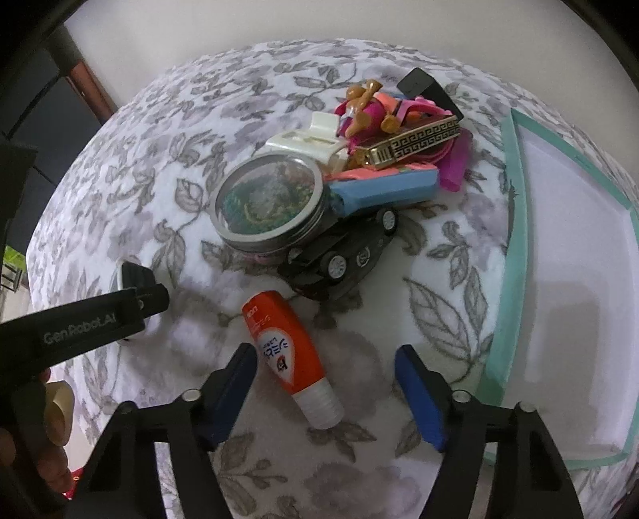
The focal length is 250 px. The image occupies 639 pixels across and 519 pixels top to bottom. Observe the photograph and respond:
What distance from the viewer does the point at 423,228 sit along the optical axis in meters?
0.147

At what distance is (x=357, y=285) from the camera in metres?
0.140

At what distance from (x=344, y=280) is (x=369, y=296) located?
30 millimetres

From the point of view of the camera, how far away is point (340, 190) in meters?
0.126

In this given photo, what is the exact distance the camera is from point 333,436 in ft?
0.372

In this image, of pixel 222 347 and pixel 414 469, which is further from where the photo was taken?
pixel 222 347

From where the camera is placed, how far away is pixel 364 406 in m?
0.118

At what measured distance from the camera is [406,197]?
0.414ft

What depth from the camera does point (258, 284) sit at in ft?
0.481

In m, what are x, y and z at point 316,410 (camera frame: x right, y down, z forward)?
(-0.003, 0.062, 0.107)

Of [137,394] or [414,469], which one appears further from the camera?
[137,394]

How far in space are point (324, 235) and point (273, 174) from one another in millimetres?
55

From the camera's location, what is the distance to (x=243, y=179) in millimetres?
140

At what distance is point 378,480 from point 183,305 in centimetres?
16.4

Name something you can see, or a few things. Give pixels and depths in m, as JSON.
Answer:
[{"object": "black toy car", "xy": [340, 260], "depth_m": 0.105}, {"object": "orange glue tube", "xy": [286, 355], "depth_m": 0.111}, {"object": "blue case", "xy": [387, 191], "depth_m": 0.123}]

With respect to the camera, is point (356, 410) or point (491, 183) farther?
point (491, 183)

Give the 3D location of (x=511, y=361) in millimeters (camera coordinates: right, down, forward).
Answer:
(89, 38, 87)
